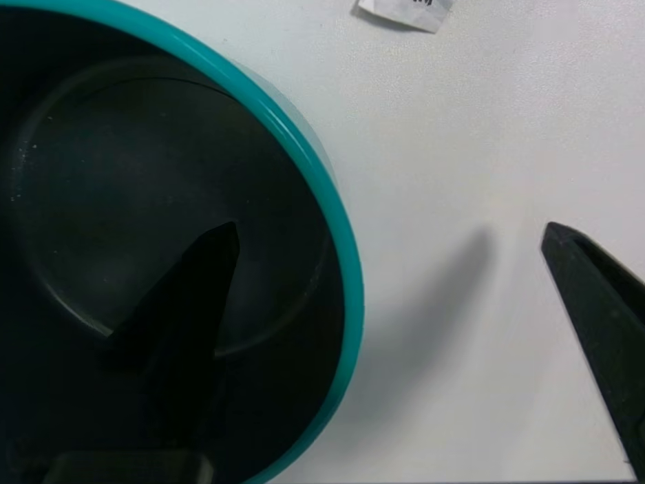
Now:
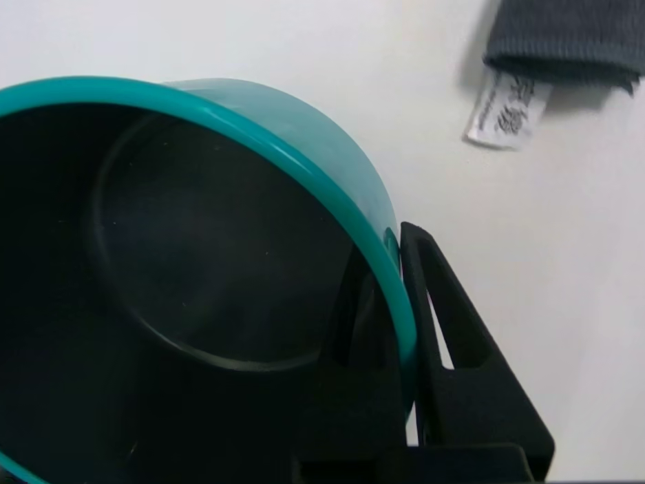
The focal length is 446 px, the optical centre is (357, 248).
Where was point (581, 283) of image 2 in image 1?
[512, 224]
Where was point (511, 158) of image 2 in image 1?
[428, 46]
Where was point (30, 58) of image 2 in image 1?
out of view
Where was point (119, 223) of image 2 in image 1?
moved
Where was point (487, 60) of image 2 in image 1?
out of view
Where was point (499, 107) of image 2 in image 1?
out of view
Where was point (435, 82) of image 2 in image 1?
out of view
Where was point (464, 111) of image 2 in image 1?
out of view
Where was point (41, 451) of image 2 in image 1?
on the gripper
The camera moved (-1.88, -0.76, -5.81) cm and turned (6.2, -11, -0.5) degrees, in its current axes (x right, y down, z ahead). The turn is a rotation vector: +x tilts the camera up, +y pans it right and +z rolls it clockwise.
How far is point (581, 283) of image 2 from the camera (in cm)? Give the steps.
In image 1: (512, 224)
Lens distortion: small
With the camera's turn undone = (512, 224) rotated by (-6.2, 11, 0.5) degrees = (616, 274)
Disparity in x = 616 − 581 = 35 px
Pixels from centre = 616 − 357 = 259 px
Depth = (focal length × move right − pixels from centre × move ahead) / disparity = (446 × (-1.88) − 259 × (-5.81)) / 35 = (-838.48 − (-1504.79)) / 35 = 666.31 / 35 = 19.0 cm
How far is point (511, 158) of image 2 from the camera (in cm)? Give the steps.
In image 1: (428, 46)
Lens distortion: small
With the camera's turn undone = (428, 46) rotated by (-6.2, 11, 0.5) degrees = (516, 94)
Disparity in y = 94 − 158 = -64 px
Pixels from centre = 94 − 248 = -154 px
Depth = (focal length × move down − pixels from centre × move ahead) / disparity = (446 × (-0.76) − (-154) × (-5.81)) / (-64) = (-338.96 − 894.74) / (-64) = -1233.7 / (-64) = 19.3 cm
